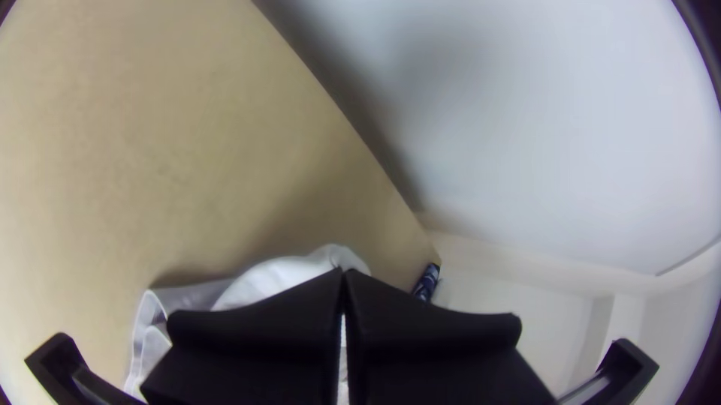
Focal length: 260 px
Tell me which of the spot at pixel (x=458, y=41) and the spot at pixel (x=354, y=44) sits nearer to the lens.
The spot at pixel (x=458, y=41), I think.

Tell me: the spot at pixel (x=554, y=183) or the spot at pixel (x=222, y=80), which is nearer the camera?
Should be the spot at pixel (x=222, y=80).

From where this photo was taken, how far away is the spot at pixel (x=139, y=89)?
It's roughly 107 millimetres from the lens.

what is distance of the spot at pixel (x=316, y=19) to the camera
Roughly 342 millimetres from the viewpoint.

